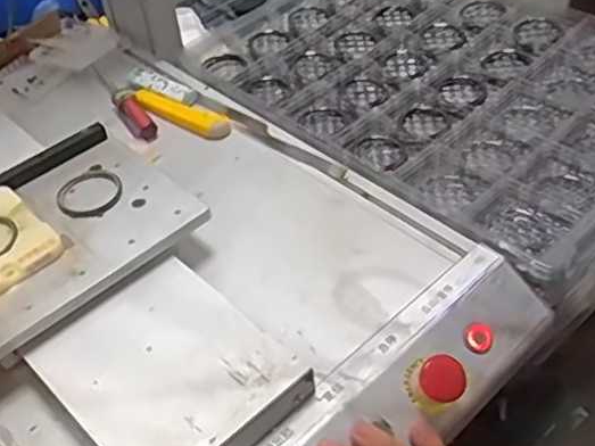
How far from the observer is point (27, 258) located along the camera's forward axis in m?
0.480

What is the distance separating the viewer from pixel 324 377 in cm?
45.0

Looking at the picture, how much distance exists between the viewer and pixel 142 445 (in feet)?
1.324

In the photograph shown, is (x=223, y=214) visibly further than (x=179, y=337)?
Yes

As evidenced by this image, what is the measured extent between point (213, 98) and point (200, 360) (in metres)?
0.320

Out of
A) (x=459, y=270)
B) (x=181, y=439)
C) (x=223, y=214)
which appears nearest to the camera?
(x=181, y=439)

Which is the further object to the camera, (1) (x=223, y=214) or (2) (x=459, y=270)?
(1) (x=223, y=214)

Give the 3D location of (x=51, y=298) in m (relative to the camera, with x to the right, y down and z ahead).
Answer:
(-0.159, 0.049, 0.466)

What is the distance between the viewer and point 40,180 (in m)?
0.546

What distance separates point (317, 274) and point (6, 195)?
23.5 centimetres

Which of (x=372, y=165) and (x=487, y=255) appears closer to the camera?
(x=487, y=255)

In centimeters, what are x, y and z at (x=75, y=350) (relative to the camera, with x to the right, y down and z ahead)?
(-14.0, 8.1, 45.3)

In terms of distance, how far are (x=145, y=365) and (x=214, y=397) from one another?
5.1cm

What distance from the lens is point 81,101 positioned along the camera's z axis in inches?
27.93

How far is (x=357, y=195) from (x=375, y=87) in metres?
0.164

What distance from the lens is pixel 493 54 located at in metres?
0.700

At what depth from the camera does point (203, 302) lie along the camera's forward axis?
0.468m

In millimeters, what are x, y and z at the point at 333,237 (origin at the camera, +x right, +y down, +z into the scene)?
(27, 11, 540)

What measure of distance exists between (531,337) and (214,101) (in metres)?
0.364

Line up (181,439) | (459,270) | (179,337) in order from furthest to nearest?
(459,270) → (179,337) → (181,439)

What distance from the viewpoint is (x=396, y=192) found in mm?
574

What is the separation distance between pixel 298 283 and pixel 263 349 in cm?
7.8

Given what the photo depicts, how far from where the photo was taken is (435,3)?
77.7 cm
